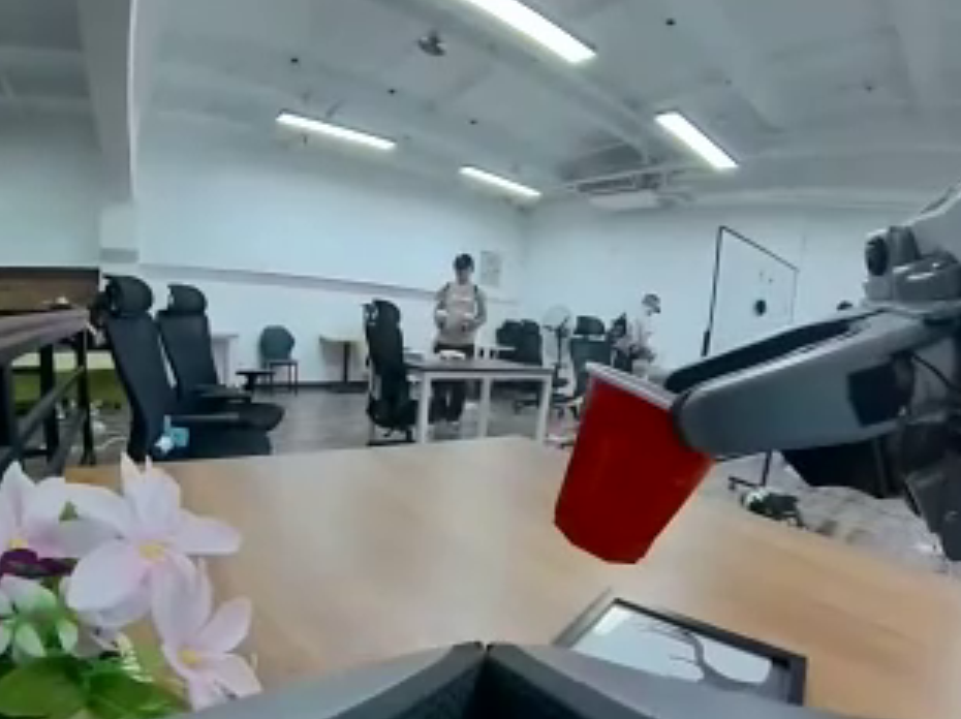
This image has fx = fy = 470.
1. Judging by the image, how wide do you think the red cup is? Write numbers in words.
two inches
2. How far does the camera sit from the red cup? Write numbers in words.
seven inches
